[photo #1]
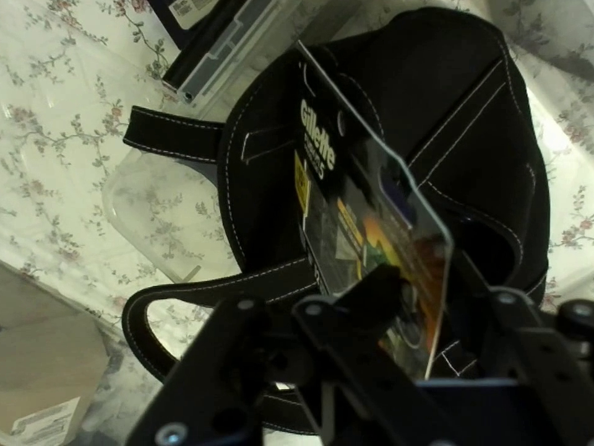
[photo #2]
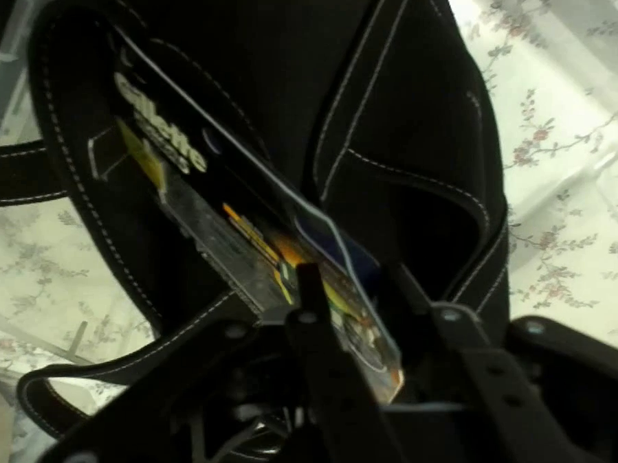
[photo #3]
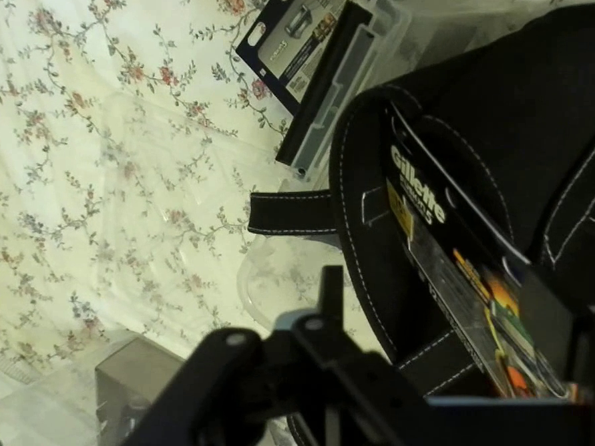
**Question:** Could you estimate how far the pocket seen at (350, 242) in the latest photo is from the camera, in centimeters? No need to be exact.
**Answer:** 31

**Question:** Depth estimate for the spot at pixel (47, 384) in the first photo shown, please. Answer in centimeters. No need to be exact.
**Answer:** 75

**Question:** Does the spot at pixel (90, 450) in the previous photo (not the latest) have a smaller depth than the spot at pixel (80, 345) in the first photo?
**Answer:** yes

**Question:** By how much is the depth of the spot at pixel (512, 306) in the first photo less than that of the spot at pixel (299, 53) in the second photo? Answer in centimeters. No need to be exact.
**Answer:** 19

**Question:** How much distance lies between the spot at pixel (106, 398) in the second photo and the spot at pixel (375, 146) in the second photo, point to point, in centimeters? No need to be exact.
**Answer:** 64

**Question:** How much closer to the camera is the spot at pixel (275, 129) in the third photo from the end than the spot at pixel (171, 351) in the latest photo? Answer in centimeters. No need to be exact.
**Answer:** 59

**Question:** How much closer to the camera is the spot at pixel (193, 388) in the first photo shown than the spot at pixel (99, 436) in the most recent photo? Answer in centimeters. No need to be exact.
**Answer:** 77

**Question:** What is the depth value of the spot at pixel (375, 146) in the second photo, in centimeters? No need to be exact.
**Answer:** 35

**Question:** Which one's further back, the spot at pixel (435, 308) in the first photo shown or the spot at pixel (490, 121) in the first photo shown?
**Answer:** spot at pixel (490, 121) in the first photo shown

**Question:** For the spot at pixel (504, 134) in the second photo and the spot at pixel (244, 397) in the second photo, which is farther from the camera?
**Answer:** spot at pixel (504, 134) in the second photo

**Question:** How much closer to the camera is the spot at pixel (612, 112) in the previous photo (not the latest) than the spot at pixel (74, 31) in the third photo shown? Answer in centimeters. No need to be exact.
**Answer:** 23

